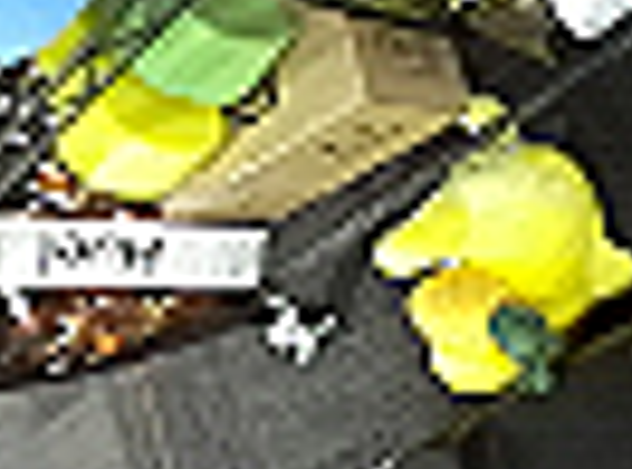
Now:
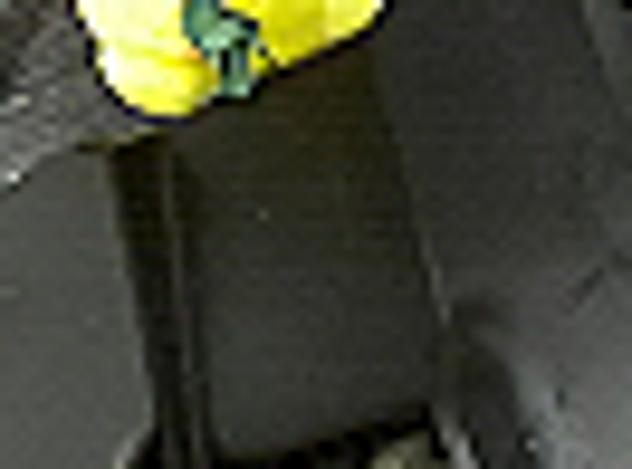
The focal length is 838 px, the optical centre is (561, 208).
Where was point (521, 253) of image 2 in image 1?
out of view
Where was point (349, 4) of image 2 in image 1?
[610, 267]
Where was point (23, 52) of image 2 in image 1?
[353, 295]
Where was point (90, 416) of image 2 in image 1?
out of view
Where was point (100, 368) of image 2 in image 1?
out of view
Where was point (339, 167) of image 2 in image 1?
[629, 455]
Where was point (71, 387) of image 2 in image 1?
out of view
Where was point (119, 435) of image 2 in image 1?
out of view
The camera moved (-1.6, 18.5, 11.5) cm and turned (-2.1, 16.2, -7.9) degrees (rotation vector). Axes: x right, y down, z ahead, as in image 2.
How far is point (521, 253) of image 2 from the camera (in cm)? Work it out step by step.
In image 1: out of view, so can't triangulate
Depth by eye ~ 43.7 cm
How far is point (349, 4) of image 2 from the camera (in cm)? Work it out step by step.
In image 1: (610, 267)
Lens distortion: small
Corrected for the turn = (610, 267) rotated by (2.1, -16.2, 7.9) degrees = (364, 227)
Parallax in y = 227 - 4 = 223 px
Pixels from centre = 227 - 208 = 19 px
Depth = (focal length * move down - pixels from centre * move ahead) / parallax = (838 * 18.5 - 19 * 11.5) / 223 = (15503 - 218.5) / 223 = 15284.5 / 223 = 68.5 cm
